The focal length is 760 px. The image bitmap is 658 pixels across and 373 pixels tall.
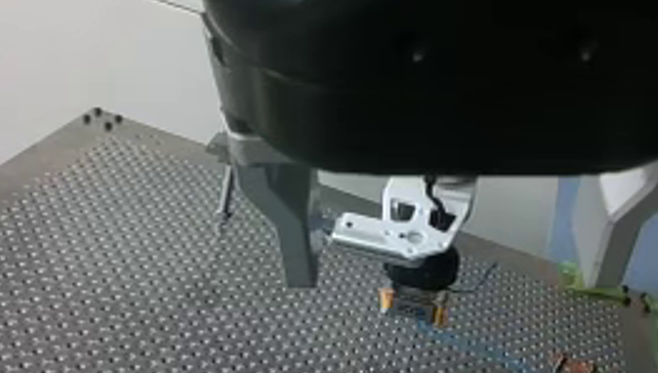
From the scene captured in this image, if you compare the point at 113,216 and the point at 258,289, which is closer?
the point at 258,289

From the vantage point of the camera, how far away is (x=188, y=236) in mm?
888

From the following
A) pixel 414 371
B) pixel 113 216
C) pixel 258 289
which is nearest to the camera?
pixel 414 371

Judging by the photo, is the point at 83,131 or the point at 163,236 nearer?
the point at 163,236

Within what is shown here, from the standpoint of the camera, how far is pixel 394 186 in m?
0.64

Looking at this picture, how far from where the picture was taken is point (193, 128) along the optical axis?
1.62 metres

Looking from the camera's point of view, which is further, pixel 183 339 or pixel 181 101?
pixel 181 101

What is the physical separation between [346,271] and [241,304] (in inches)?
5.91

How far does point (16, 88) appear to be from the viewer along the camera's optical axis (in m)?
1.68

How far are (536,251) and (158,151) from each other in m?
0.83

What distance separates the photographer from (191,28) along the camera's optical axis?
152.3 centimetres

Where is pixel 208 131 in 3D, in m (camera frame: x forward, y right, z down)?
(1.609, -0.246, -0.113)

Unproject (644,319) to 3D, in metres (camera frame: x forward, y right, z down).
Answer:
(0.960, 0.413, 0.173)

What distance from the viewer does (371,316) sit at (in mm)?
832

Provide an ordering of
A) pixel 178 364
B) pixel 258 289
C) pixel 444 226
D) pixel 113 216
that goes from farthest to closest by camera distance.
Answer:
pixel 113 216, pixel 258 289, pixel 178 364, pixel 444 226

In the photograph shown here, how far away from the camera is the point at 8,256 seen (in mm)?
784

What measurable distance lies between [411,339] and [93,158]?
464 millimetres

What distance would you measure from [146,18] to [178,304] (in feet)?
2.95

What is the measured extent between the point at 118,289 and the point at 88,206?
15.1 cm

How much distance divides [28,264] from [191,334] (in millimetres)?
181

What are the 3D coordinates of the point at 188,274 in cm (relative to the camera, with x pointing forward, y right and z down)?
(82.5, -14.9, 9.4)

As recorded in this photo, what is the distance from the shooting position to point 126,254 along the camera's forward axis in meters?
0.83

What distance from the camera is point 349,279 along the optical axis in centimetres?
88.8
